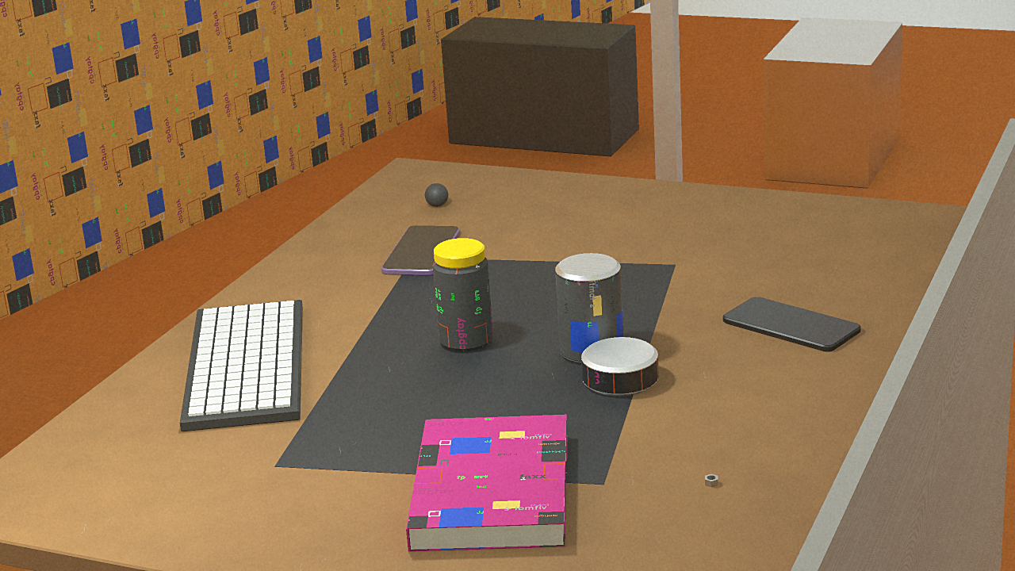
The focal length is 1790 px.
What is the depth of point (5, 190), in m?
4.45
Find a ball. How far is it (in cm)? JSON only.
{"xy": [436, 194], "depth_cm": 251.5}
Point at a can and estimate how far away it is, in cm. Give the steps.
Pixel: (620, 366)
Endpoints: (582, 368), (657, 364)
Size in pixels = √((657 - 582)² + (368 - 364)²) = 75 px
Actual size ≈ 8.3 cm
Depth = focal length · actual size / size in pixels = 1790 · 8.3 / 75 = 198.1 cm
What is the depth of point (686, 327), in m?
2.12
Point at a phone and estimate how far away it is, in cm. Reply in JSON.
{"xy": [418, 250], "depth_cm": 237.0}
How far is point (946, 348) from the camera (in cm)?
191.3
